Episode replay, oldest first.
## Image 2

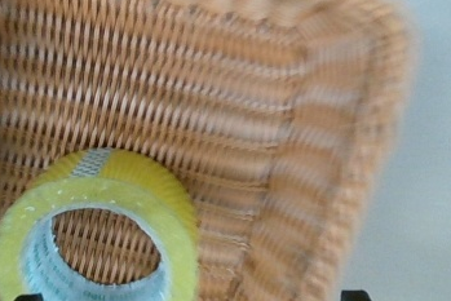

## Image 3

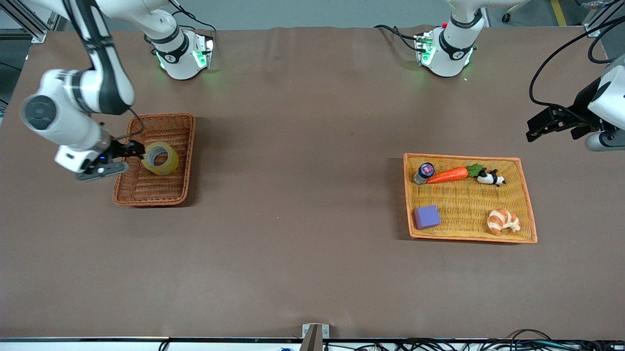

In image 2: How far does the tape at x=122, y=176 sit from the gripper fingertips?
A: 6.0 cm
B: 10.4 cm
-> B
